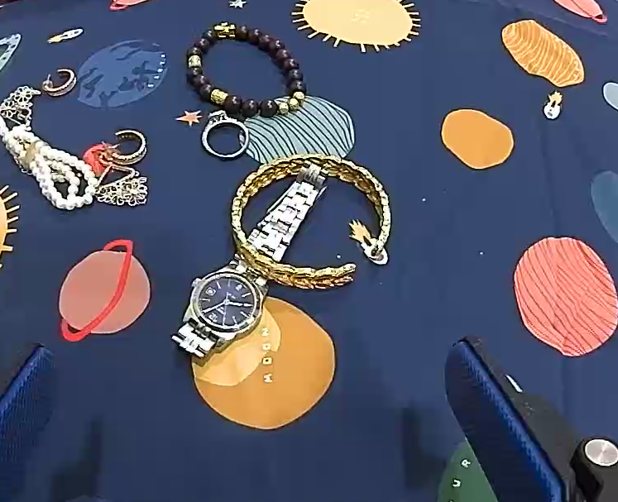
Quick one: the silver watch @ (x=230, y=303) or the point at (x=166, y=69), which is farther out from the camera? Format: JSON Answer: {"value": "point at (x=166, y=69)"}
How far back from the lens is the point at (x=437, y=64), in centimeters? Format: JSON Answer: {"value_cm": 24}
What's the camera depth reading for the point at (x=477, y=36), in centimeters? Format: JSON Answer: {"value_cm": 26}
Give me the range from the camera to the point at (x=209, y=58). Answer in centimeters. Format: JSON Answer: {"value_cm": 24}
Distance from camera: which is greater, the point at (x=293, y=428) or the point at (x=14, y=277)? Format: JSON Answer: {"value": "point at (x=14, y=277)"}
